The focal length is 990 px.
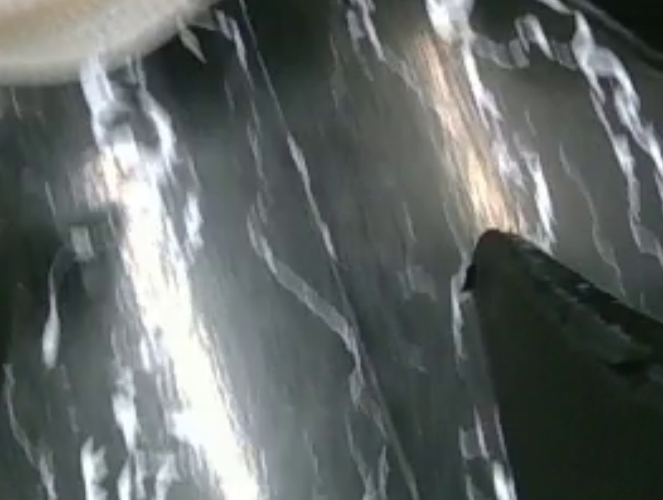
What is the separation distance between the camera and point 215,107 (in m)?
0.334

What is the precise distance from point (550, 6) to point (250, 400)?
0.187m

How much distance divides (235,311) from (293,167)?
54 mm

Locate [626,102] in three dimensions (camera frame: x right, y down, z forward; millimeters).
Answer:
(116, -59, 392)

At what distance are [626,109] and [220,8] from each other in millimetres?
167

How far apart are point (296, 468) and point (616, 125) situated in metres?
0.180

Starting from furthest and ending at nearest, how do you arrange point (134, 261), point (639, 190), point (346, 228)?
point (639, 190), point (346, 228), point (134, 261)

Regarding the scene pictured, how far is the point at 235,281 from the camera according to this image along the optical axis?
1.114 feet

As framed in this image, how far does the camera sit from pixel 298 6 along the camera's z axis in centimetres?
34.3

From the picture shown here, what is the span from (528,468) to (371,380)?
0.233 m

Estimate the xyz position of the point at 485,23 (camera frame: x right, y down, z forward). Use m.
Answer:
(0.058, -0.085, 0.369)

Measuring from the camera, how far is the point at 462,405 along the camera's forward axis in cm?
37.1

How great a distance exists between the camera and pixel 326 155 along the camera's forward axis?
0.349 metres

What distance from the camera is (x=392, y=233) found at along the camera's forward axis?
0.359m

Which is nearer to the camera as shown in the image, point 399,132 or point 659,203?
point 399,132

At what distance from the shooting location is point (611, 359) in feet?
0.324

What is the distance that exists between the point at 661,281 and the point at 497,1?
5.05 inches

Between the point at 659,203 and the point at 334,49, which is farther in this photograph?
the point at 659,203

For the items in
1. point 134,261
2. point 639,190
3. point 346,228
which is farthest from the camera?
point 639,190

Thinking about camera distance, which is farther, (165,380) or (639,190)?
(639,190)

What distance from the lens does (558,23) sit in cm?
38.0

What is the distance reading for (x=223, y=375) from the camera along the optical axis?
13.37 inches

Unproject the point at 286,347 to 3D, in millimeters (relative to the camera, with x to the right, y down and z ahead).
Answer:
(-16, 33, 347)
